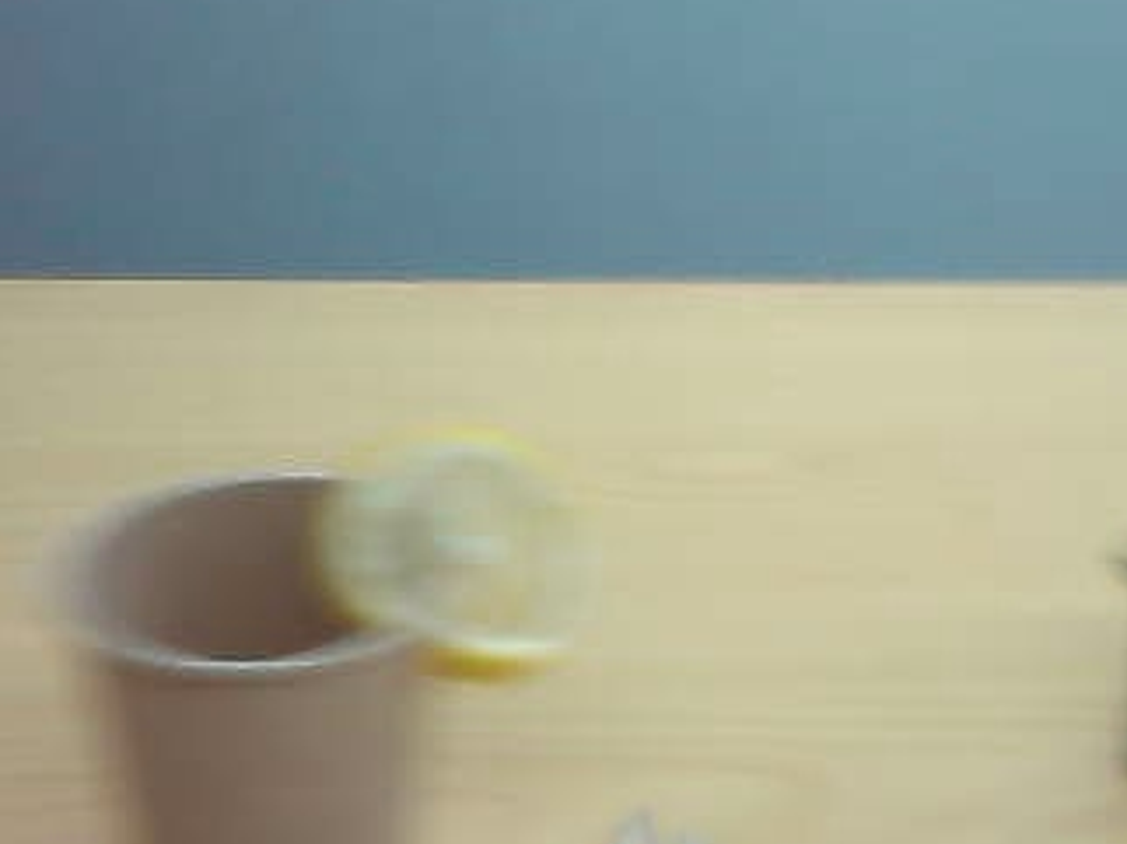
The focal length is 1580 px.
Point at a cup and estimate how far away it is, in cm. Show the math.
Location: (260, 712)
Edges: (126, 787), (416, 705)
Apparent size = √((416 - 126)² + (787 - 705)²) = 301 px
Real size ≈ 5.5 cm
Distance = focal length × real size / apparent size = 1580 × 5.5 / 301 = 28.9 cm
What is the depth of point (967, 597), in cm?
50.7
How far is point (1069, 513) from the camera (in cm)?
56.6
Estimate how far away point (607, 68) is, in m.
0.93
